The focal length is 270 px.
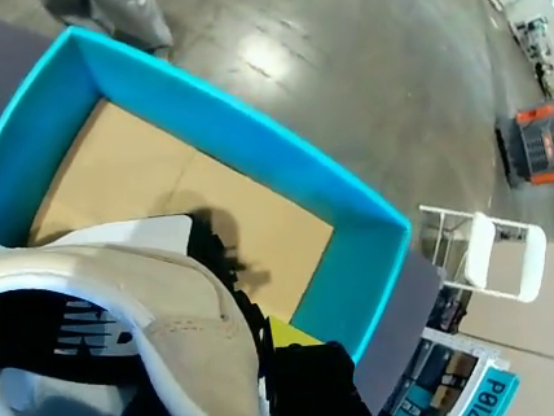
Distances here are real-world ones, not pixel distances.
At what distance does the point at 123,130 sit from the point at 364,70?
1611 mm

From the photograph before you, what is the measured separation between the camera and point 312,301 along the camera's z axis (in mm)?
330

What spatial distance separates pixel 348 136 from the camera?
4.571 feet

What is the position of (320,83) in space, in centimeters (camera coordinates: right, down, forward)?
(24.5, -66.7, 135.1)

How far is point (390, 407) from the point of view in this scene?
101.9 centimetres

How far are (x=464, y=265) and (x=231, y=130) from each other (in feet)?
7.337

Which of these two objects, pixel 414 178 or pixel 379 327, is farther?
pixel 414 178

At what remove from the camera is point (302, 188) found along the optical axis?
0.961 feet

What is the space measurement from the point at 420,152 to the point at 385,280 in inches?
66.53

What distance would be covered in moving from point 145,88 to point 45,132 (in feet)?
0.372

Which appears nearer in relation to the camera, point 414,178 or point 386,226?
point 386,226

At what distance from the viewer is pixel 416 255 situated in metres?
0.459

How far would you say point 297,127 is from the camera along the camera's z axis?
4.187 ft

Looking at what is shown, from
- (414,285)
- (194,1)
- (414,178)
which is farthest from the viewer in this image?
(414,178)

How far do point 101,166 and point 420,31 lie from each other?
2698 millimetres

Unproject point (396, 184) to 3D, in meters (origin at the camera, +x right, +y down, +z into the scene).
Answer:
(0.716, -0.141, 1.514)

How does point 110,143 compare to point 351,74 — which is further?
point 351,74

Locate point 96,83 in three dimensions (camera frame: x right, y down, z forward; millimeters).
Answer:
(-194, -141, 229)

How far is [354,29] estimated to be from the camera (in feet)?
4.937

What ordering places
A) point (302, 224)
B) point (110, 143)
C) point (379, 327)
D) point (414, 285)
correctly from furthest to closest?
point (414, 285), point (379, 327), point (302, 224), point (110, 143)

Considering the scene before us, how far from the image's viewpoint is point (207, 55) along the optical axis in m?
1.127

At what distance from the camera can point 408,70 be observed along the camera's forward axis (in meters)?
1.678

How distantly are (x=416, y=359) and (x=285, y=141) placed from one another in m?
1.388
